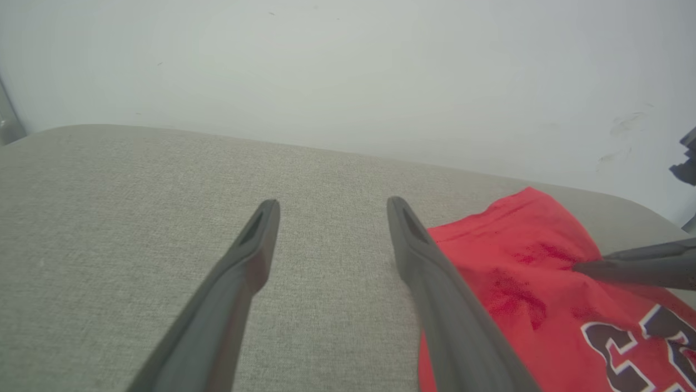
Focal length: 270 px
Estimate how far from the lens the point at 412,89 is. -> I'd estimate 556 millimetres.
How far is the point at 438,220 from me, looking through this camera? -> I'd estimate 311 millimetres.
Tell me how far into the scene the point at 575,246 sits, measured from the camera. -> 237 millimetres or so.
Check whether the distance from the camera to the point at 436,26 is below 370 millimetres. -> No
